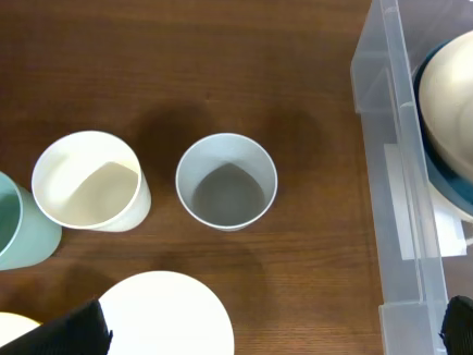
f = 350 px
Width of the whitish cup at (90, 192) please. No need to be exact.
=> 81 mm
